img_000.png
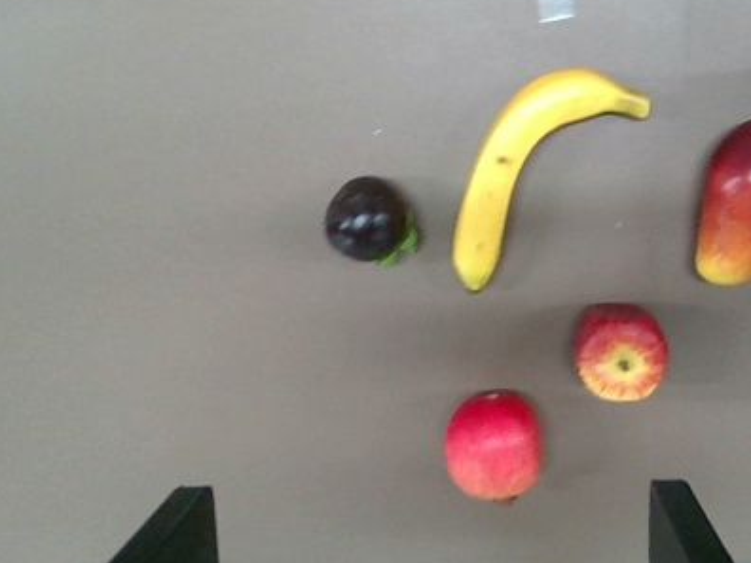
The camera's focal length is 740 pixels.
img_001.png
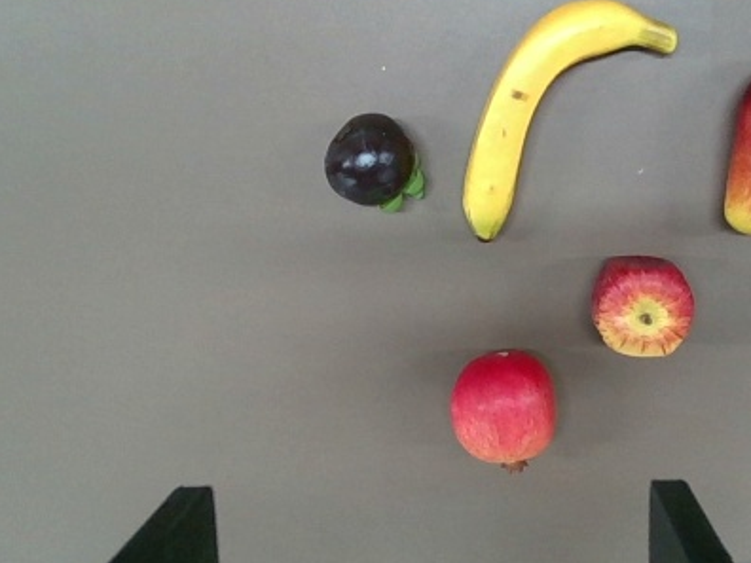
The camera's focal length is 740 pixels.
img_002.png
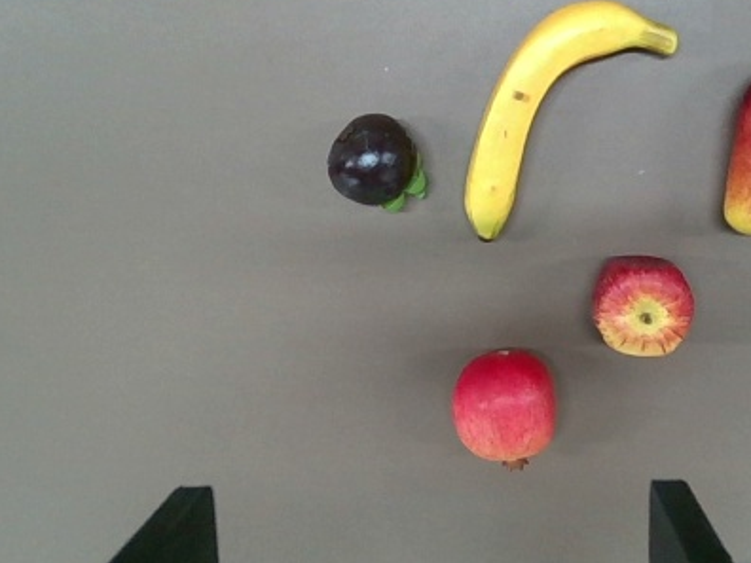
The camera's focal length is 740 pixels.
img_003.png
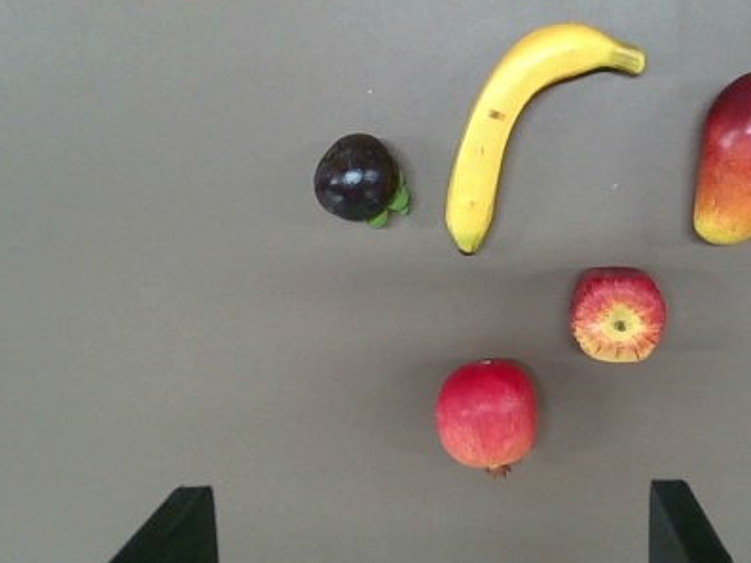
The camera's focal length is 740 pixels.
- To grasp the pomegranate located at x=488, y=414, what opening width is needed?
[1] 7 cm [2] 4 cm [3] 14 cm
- 1
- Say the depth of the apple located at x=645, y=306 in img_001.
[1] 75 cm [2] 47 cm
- 2
